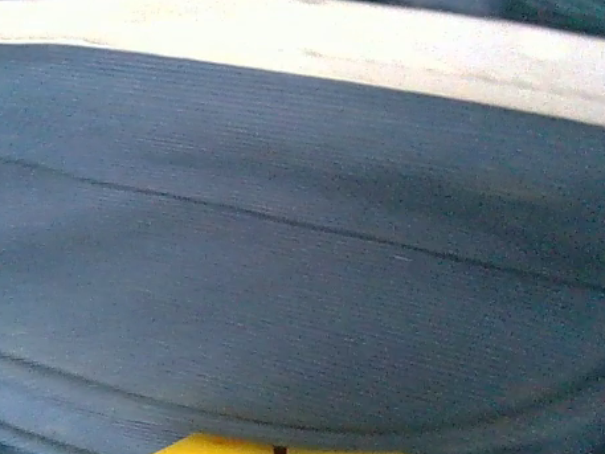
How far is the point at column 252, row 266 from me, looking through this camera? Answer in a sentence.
In camera coordinates, the point at column 252, row 266 has a depth of 3.2 inches.
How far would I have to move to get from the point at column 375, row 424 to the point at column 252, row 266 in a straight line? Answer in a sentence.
Measured in 3D, the distance from the point at column 375, row 424 to the point at column 252, row 266 is 1.2 inches.
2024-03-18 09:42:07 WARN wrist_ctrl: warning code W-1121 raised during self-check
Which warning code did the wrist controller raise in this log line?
W-1121
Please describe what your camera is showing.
A blurry close-up of a blue-grey, finely ribbed surface with dark curved lines, a pale band across the top and a bit of yellow at the bottom edge.
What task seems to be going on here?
Unclear; no task is evident
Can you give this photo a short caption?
Ribbed blue-grey surface, close up
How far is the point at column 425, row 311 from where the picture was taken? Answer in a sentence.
Relative to the camera, the point at column 425, row 311 sits at a depth of 3.0 inches.
